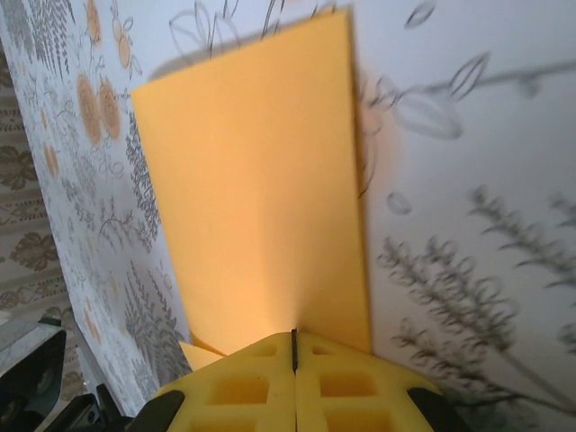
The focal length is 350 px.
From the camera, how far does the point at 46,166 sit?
0.397 meters

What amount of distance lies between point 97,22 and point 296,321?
16.1 centimetres

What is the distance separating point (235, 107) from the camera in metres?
0.086

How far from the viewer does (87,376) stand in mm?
589

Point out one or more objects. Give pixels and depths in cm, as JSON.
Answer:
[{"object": "table", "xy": [467, 225], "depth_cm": 5.5}, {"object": "sheet", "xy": [262, 180], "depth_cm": 8.5}]

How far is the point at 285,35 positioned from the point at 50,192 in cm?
44.5

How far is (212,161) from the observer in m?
0.101

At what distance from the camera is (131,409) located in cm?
34.9

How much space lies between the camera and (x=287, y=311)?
9.3cm

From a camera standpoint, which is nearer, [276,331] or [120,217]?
[276,331]

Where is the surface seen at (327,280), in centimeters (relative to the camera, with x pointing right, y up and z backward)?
(0.8, -1.4, -7.8)

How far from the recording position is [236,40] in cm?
8.7

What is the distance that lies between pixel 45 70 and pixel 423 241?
325 mm

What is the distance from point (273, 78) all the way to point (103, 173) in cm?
17.6

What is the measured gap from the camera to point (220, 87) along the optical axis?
8.9 centimetres

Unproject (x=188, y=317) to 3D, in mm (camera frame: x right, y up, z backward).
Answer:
(-45, -45, -155)

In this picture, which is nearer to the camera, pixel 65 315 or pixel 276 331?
pixel 276 331

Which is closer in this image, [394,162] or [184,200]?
[394,162]
